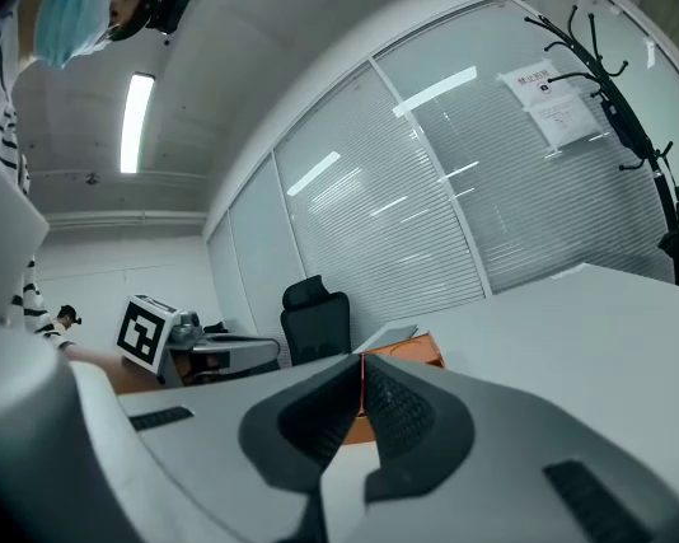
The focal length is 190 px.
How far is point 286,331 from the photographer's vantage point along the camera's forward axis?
1.28 metres

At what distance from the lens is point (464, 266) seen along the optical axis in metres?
0.79

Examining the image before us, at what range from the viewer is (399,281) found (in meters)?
1.01

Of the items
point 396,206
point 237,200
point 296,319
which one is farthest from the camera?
point 237,200

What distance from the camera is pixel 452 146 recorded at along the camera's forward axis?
0.72 meters

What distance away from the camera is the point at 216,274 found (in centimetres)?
274.7

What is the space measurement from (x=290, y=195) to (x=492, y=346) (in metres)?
1.55

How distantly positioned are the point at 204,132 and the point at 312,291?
2.97m

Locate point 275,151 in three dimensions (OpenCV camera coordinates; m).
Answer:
(-0.600, -1.060, 1.525)

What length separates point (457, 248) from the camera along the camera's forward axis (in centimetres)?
79.8

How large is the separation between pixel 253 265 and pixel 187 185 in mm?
2422

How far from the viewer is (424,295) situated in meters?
0.93

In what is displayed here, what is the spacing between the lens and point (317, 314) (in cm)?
118.7

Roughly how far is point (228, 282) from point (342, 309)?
6.697 ft

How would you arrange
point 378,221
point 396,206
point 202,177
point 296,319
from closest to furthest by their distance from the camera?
point 396,206 < point 378,221 < point 296,319 < point 202,177

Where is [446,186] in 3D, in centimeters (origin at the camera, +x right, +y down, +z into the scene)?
(50.1, -40.0, 76.9)

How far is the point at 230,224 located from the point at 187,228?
57.73 inches

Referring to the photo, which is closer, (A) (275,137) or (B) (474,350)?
(B) (474,350)

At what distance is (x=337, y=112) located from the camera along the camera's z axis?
108.8 centimetres

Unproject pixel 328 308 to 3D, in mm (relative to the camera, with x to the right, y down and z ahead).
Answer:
(-66, 221, 1152)

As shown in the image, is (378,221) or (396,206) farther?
(378,221)

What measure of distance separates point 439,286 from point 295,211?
3.750 ft

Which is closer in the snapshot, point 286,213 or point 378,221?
point 378,221
